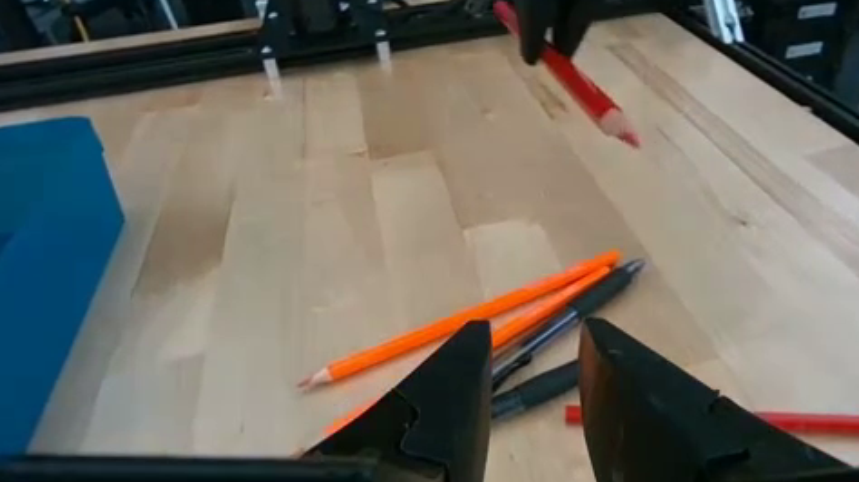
Prompt: If the photo were mistakenly rotated 180 degrees and then flipped left-to-right, which side of centre would the black pen at (606, 290) be on, left or right?
Response: Right.

Prompt: If the photo were flipped vertically, which side would the red pencil at (818, 424) be on, left or right?
Response: Right.

Prompt: With the camera held level facing south, which way from centre lies the black pen at (606, 290), east or west?
Response: West.

Prompt: From this camera angle, which side of the orange pencil at (366, 357) should you search to find the red pencil at (818, 424): left or right?
Response: Right.

